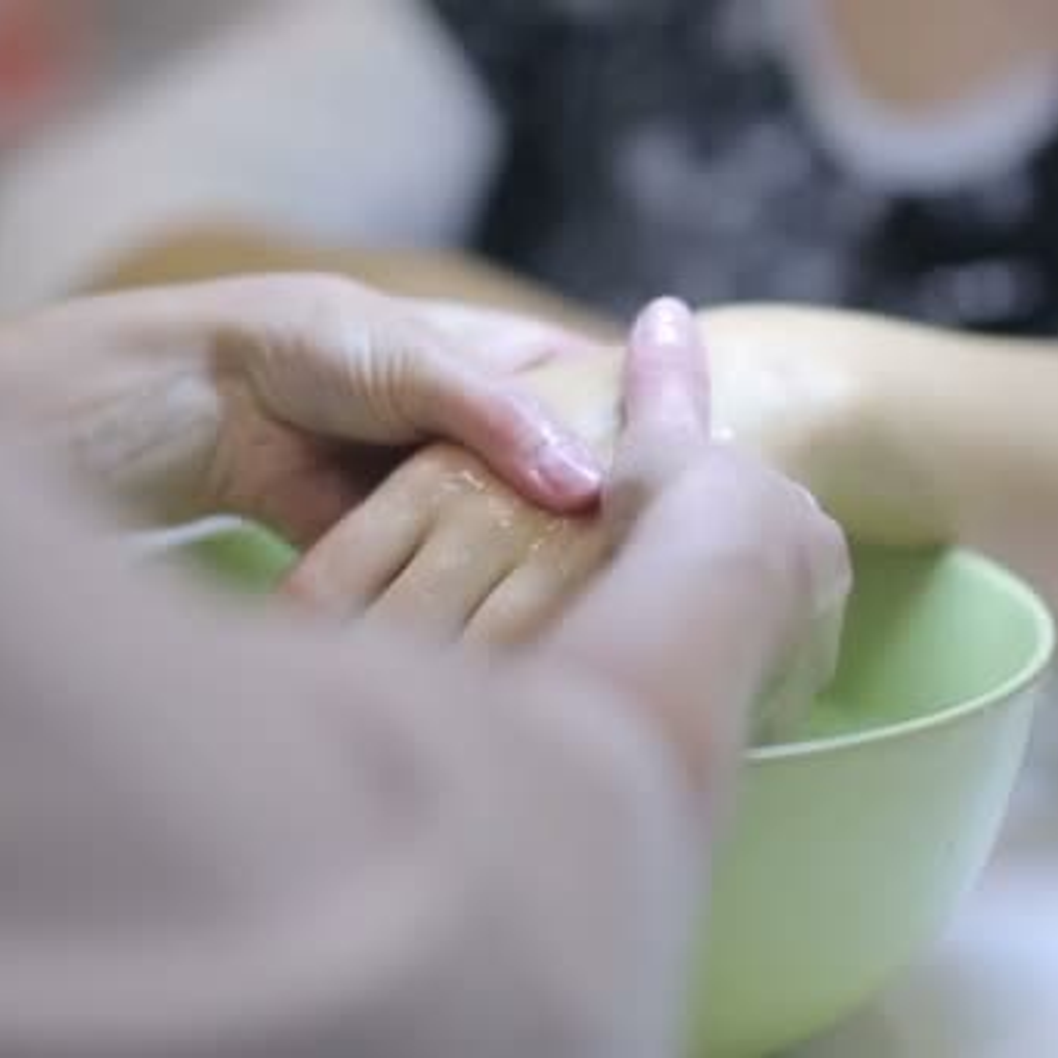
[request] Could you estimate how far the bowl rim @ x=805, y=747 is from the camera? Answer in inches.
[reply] about 24.8 inches
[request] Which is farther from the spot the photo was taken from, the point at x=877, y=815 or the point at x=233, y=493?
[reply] the point at x=233, y=493
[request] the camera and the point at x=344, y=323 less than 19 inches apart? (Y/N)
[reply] N
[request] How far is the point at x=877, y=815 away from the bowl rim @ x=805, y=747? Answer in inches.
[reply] about 1.1 inches
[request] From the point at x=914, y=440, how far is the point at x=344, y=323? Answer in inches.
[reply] about 5.8 inches
